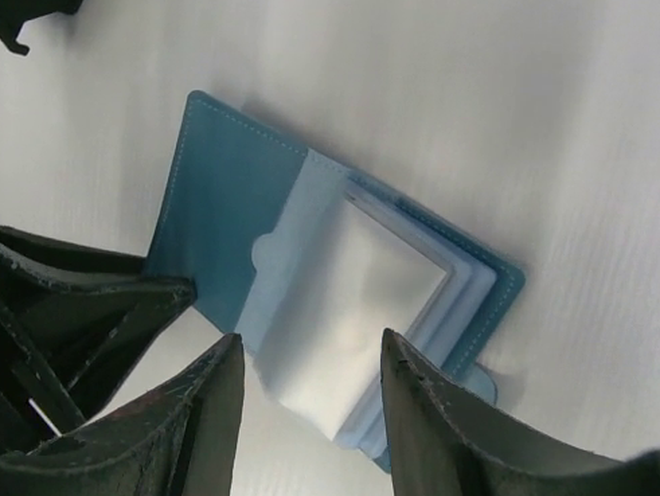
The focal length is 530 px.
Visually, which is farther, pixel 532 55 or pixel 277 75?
pixel 277 75

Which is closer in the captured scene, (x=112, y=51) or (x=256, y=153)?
(x=256, y=153)

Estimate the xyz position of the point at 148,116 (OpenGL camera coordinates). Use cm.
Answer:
(-9.4, 6.8, -27.5)

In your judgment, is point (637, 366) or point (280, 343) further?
point (280, 343)

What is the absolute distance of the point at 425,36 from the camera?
0.671ft

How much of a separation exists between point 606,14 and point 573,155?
46 mm

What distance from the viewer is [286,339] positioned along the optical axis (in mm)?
236

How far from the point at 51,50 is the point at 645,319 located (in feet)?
1.07

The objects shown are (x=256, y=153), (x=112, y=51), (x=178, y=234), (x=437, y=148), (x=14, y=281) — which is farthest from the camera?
(x=112, y=51)

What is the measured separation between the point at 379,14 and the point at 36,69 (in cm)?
21.8

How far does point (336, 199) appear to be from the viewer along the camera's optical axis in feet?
0.71

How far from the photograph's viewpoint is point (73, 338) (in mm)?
207

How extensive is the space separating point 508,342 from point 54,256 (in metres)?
0.19

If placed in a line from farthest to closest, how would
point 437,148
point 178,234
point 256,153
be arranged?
1. point 178,234
2. point 256,153
3. point 437,148

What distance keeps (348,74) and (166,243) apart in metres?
0.12

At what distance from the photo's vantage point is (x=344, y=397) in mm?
219

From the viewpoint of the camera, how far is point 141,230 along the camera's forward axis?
0.28 meters

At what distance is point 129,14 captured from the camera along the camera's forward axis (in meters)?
0.27

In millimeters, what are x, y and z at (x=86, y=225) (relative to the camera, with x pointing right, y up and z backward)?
(-142, 13, -306)

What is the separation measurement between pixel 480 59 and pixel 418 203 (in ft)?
0.19

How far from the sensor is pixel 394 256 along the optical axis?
0.673 feet

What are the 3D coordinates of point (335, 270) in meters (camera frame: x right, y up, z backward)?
(0.002, -0.010, -0.219)

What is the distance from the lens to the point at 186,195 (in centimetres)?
25.2
